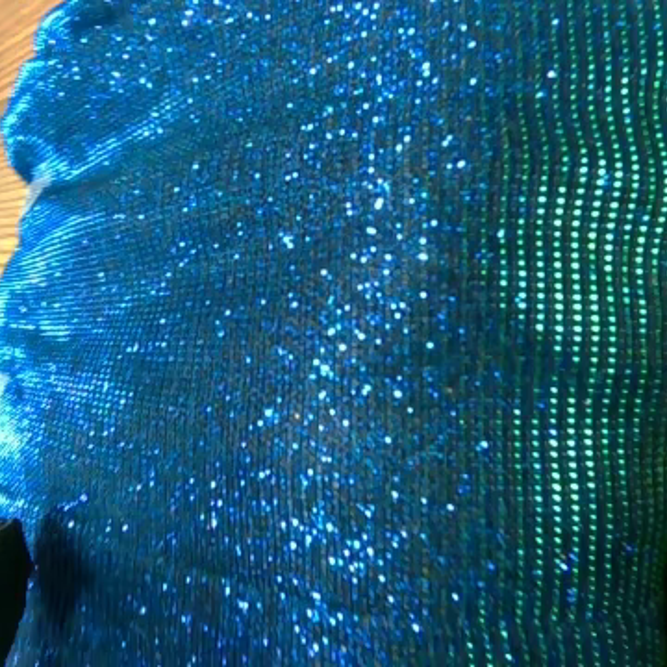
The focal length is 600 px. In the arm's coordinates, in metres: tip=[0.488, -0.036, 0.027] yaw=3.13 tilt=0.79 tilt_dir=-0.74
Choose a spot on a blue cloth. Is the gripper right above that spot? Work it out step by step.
Blue cloth: pixel (351, 345)
Spot straight below the gripper: (304, 551)
Error right in the picture: about 0.015 m
Error up in the picture: about 0.032 m
Picture right, in the arm's axes = (cos(yaw), sin(yaw)) = (cos(3.13), sin(3.13)) = (-1.000, 0.012)
Picture up, in the arm's axes = (-sin(yaw), cos(yaw)) = (-0.012, -1.000)
Move = error right * picture right + error up * picture up = 0.015 * (-1.000, 0.012) + 0.032 * (-0.012, -1.000) = (-0.015, -0.032) m
New position = tip + move = (0.488, -0.036) + (-0.015, -0.032) = (0.473, -0.068) m
Distance to move = sqrt((-0.015)^2 + (-0.032)^2) = 0.035 m
Lined up (within 0.02 m)? 0.035 >= 0.02, so no
